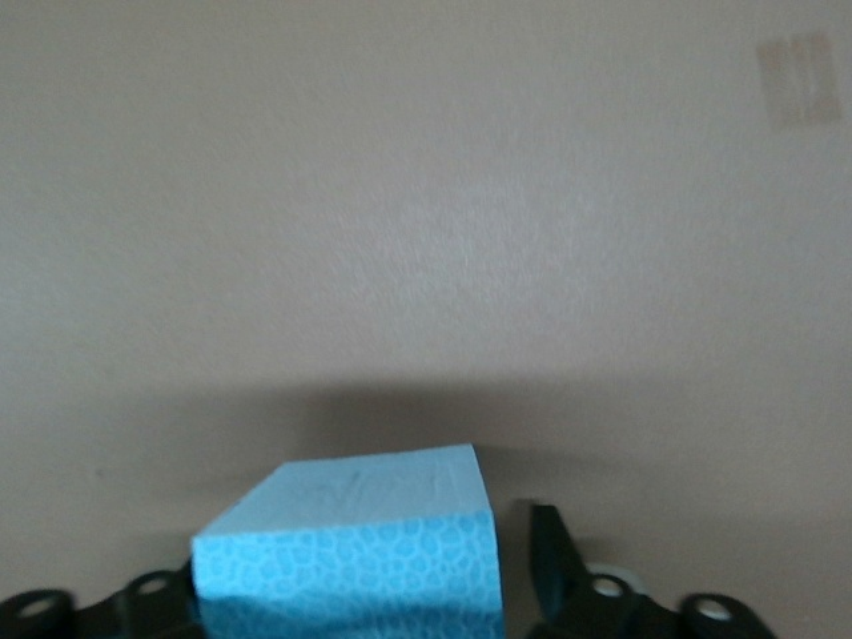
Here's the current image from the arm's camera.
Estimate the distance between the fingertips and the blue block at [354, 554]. 6.6 cm
